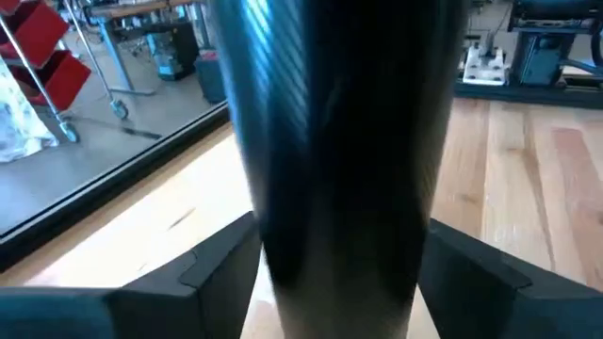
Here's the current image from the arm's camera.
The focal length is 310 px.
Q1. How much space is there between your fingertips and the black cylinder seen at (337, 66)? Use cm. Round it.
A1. The black cylinder seen at (337, 66) is 7 cm away.

